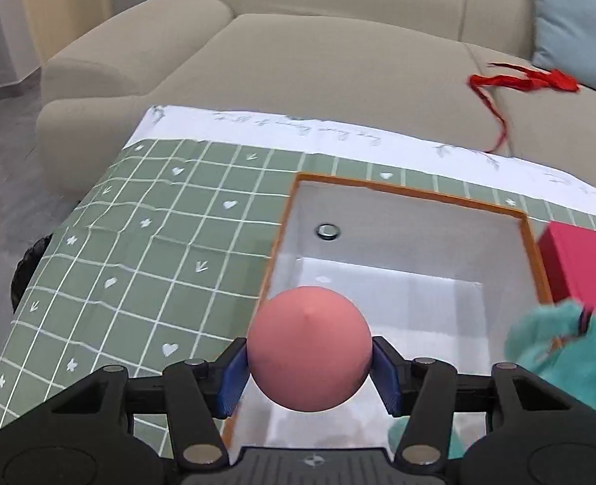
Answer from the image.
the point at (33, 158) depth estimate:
124 centimeters
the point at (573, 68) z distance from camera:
81 centimeters
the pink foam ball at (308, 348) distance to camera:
12 centimeters
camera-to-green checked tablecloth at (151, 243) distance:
41 centimeters
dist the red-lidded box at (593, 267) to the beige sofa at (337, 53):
72 centimeters
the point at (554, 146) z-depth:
60 centimeters
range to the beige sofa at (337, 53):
78 centimeters
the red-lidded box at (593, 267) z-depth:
25 centimeters
